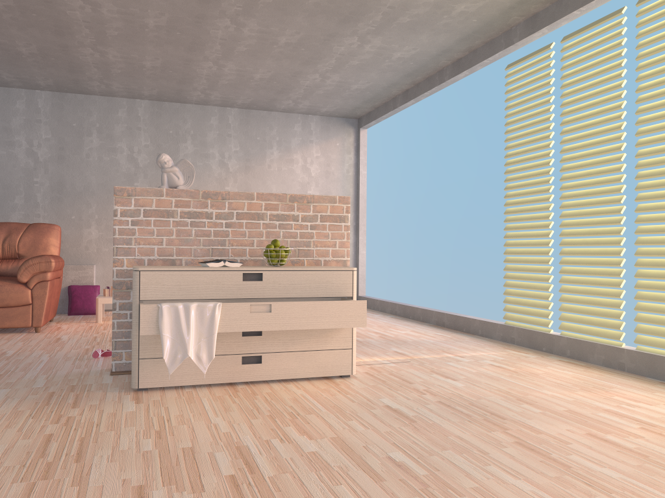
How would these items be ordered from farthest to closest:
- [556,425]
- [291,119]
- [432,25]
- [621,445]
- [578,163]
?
1. [291,119]
2. [432,25]
3. [578,163]
4. [556,425]
5. [621,445]

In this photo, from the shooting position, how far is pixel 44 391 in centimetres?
283

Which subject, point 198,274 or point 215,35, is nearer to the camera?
point 198,274

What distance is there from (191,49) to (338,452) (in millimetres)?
4116

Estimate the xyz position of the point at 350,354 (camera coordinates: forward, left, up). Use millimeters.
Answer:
(3182, -99, -583)

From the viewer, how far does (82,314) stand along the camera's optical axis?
20.3 feet

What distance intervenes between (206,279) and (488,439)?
1.55 metres

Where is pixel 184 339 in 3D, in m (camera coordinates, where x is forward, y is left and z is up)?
(2.66, 0.68, -0.42)

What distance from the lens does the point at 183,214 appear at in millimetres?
3337

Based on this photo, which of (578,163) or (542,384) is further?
(578,163)

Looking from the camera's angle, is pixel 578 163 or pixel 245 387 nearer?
pixel 245 387

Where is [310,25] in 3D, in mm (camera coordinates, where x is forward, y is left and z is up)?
(4494, 175, 1746)

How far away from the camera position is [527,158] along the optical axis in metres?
4.36

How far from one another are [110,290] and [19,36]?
7.97ft

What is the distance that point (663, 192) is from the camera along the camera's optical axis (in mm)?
3245

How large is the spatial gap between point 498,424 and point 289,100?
5.16 metres

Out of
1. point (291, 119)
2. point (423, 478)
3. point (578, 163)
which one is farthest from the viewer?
point (291, 119)

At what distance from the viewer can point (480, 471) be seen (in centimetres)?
184

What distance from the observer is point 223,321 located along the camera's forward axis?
2748 mm

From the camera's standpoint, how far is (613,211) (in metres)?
3.56

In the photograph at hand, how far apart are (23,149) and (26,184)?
1.27 ft

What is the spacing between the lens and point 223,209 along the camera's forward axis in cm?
341

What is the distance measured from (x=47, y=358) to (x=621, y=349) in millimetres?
3559
